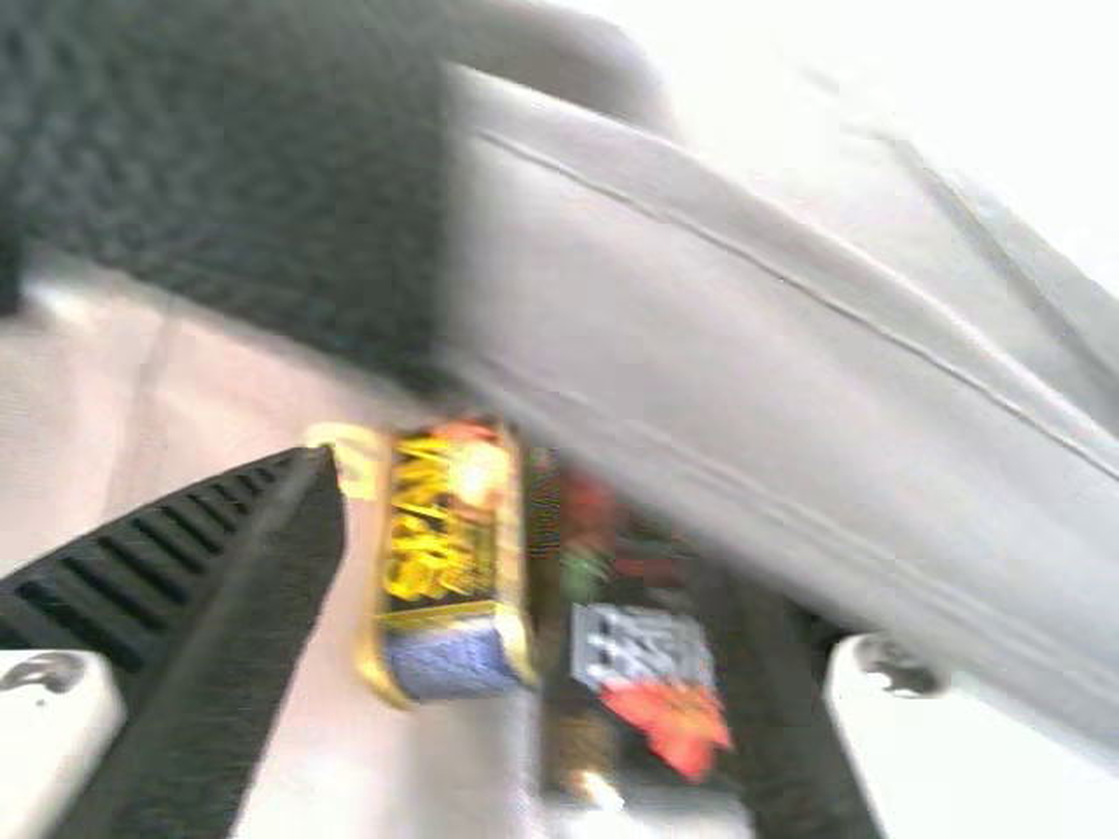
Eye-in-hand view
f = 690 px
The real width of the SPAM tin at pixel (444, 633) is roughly 49 millimetres.
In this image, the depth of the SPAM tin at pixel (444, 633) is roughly 209 millimetres.
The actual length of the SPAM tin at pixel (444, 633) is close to 92 millimetres.
